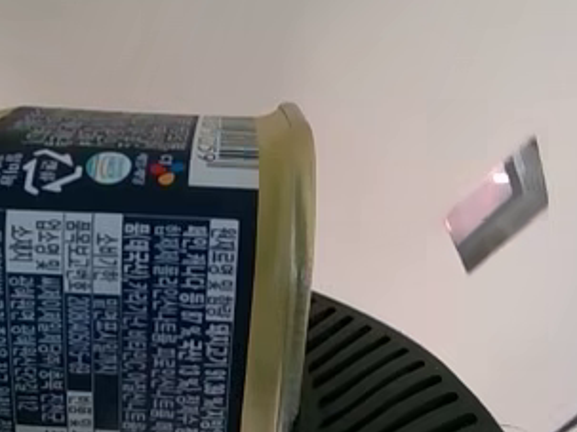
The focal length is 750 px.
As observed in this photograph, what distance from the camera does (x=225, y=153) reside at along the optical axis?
0.314 feet

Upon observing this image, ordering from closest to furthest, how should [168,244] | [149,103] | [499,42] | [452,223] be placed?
[168,244] → [149,103] → [499,42] → [452,223]

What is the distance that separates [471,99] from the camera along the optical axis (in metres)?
0.296

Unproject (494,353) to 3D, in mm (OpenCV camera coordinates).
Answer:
(124, 85, 468)

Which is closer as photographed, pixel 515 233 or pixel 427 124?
pixel 427 124

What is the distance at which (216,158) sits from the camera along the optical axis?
0.095 m

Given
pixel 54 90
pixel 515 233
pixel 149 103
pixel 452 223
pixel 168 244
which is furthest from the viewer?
pixel 515 233

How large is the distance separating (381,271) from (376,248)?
18mm

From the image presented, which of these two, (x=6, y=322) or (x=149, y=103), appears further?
(x=149, y=103)

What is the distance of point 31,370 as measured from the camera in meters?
0.094

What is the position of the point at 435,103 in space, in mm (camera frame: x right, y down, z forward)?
(52, -40, 285)

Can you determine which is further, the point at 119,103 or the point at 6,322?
the point at 119,103

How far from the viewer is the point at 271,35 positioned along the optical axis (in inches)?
8.71

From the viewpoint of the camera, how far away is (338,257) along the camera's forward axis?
30.8 centimetres

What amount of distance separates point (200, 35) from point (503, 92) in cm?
14.4

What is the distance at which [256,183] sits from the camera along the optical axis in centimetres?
9.3

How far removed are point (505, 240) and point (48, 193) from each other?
32.3 centimetres

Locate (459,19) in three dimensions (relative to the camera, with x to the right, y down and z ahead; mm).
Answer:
(56, -64, 265)

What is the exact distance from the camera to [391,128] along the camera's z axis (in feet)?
0.914

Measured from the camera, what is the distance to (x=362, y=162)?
28.0cm

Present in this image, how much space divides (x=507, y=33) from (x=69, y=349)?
0.233m

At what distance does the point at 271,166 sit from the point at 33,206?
0.030m

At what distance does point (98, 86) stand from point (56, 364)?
0.385ft
